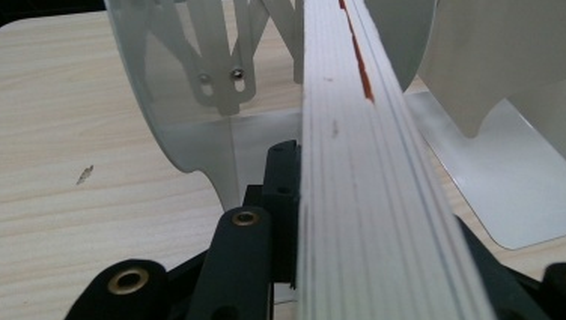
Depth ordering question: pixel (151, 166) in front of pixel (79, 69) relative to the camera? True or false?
True.

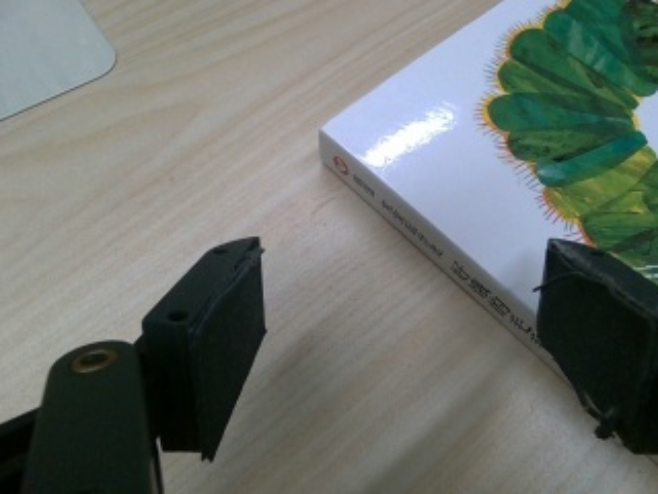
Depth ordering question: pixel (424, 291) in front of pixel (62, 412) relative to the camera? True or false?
False.

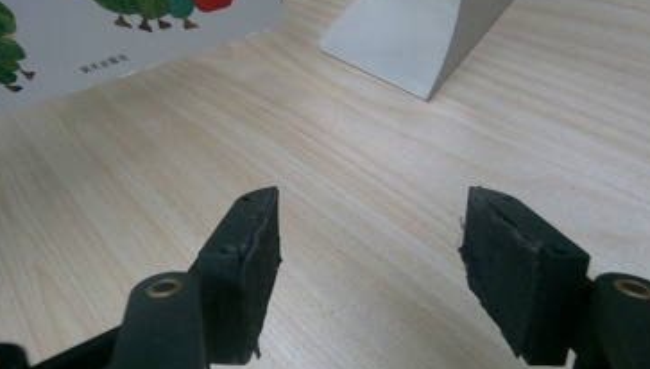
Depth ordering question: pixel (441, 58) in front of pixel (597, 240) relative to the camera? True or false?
False.

